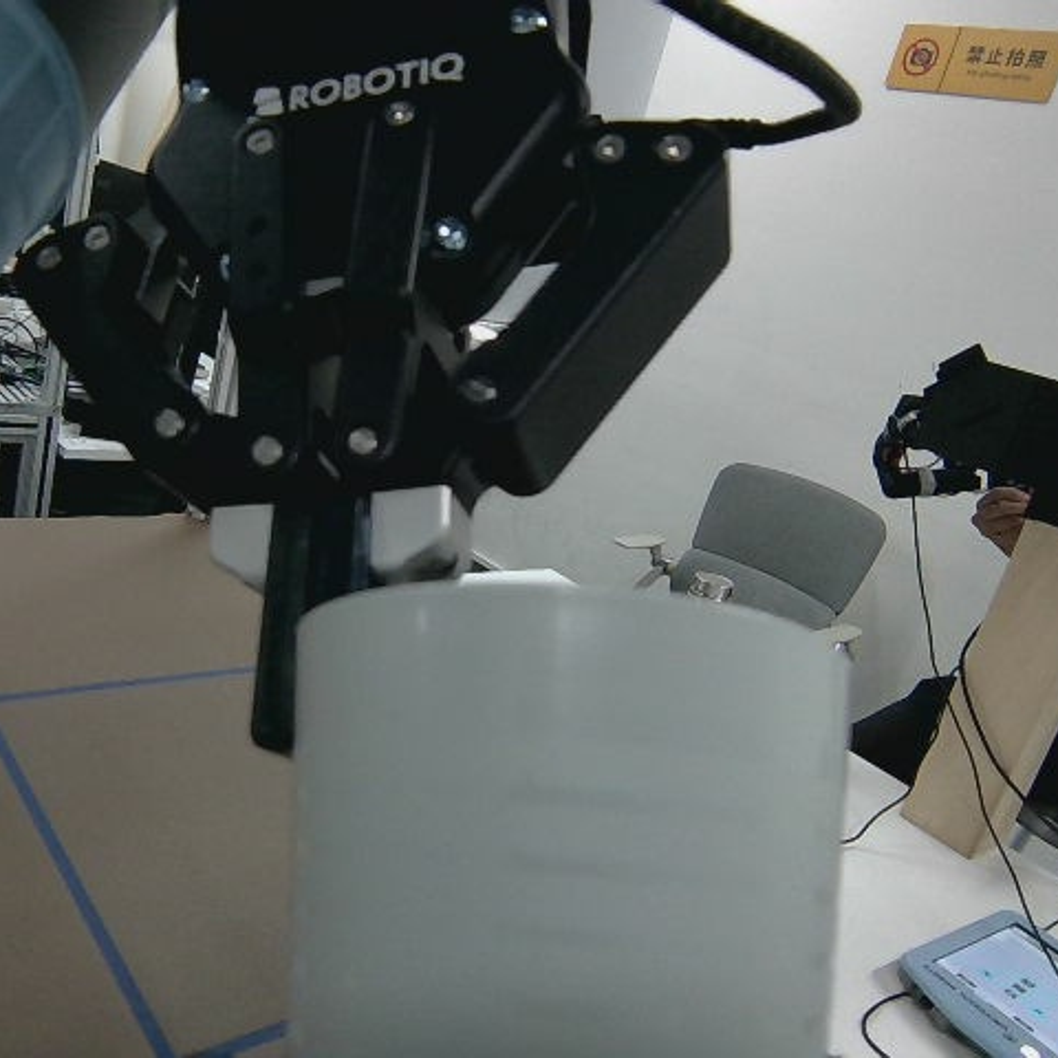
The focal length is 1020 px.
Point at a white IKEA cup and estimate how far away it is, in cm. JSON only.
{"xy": [569, 792], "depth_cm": 11.0}
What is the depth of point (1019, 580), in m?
1.155
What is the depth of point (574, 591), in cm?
11.5
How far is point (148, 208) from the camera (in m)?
0.203
